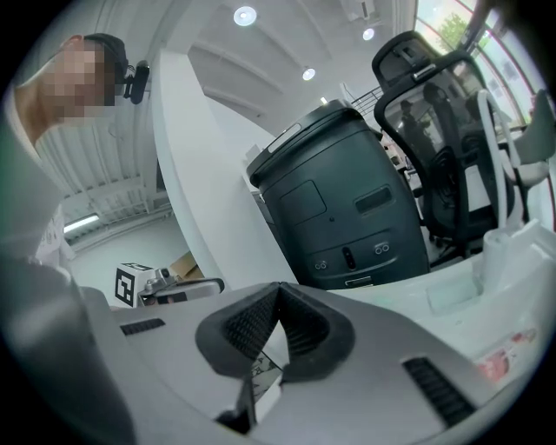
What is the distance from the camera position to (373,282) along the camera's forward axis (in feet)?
1.279

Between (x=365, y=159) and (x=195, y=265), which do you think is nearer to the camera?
(x=365, y=159)

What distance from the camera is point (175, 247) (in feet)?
10.053

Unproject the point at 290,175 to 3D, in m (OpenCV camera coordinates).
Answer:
(0.041, -0.163, 0.455)

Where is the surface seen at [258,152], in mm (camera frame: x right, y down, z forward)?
(-301, -995, 1783)

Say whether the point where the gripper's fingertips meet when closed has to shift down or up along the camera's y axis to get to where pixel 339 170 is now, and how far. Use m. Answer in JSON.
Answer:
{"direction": "up", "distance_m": 0.208}

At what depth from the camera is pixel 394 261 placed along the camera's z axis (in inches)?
13.57

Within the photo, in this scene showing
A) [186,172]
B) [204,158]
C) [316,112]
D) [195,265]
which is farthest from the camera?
[195,265]

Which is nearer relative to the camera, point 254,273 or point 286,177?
point 254,273

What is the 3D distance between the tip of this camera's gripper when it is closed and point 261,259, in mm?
331

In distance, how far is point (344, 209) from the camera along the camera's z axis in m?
0.393

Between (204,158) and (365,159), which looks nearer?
(365,159)

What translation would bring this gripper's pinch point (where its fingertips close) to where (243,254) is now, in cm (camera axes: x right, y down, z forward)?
(-10.0, 4.9, 27.7)

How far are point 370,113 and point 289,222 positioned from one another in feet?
17.691

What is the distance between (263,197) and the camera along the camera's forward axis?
22.66 inches

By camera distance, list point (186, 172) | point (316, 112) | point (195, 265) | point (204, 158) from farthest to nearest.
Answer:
point (195, 265) → point (204, 158) → point (186, 172) → point (316, 112)

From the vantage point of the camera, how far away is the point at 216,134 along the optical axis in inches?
18.40

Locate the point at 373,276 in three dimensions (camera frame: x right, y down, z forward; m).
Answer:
(0.333, 0.199, 0.387)

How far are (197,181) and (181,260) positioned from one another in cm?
147.8

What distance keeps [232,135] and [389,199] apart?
2.514 metres

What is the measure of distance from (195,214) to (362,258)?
535 millimetres

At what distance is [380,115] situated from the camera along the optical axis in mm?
339

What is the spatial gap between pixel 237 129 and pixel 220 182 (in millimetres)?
2452

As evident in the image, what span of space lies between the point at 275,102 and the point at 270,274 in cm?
593.3

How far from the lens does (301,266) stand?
0.541 m

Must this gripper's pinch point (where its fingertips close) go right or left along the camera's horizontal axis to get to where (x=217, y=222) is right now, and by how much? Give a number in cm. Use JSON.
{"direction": "left", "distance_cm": 17.0}

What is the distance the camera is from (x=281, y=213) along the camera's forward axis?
1.706 ft
